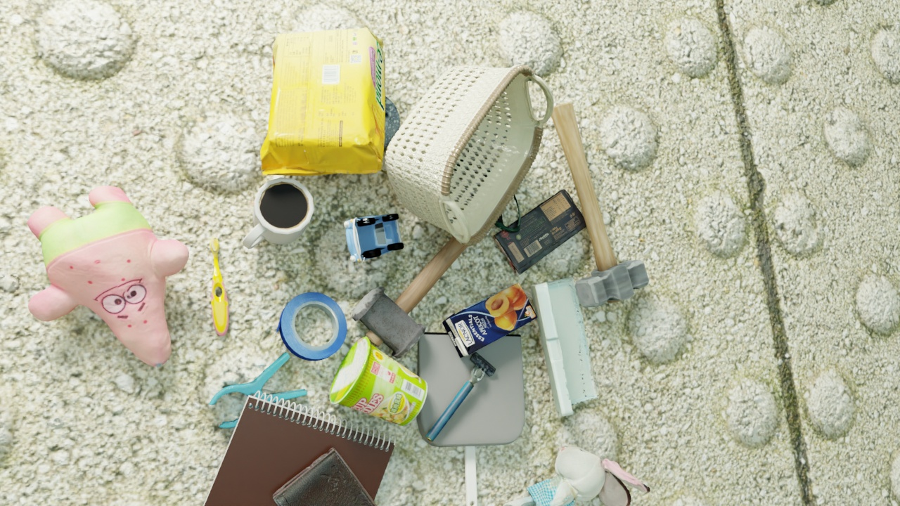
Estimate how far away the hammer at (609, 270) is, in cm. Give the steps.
Edges: (566, 102), (616, 300)
Physical size across the view ≈ 32.2 cm
Size in the image = √((616 - 566)² + (300 - 102)²) = 204 px
Focal length ≈ 650 px
Depth = focal length × physical size / size in the image = 650 × 32.2 / 204 = 102.6 cm
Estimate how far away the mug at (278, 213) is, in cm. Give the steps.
Edges: (243, 244), (307, 189)
Physical size across the view ≈ 11.4 cm
Size in the image = √((307 - 243)² + (244 - 189)²) = 84 px
Depth = focal length × physical size / size in the image = 650 × 11.4 / 84 = 88.2 cm
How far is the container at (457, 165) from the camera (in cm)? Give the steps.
Edges: (525, 66), (422, 220)
Physical size across the view ≈ 25.8 cm
Size in the image = √((525 - 422)² + (220 - 66)²) = 185 px
Depth = focal length × physical size / size in the image = 650 × 25.8 / 185 = 90.6 cm
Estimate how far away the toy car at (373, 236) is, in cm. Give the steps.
Edges: (346, 240), (399, 232)
Physical size across the view ≈ 7.3 cm
Size in the image = √((399 - 346)² + (240 - 232)²) = 54 px
Depth = focal length × physical size / size in the image = 650 × 7.3 / 54 = 87.9 cm
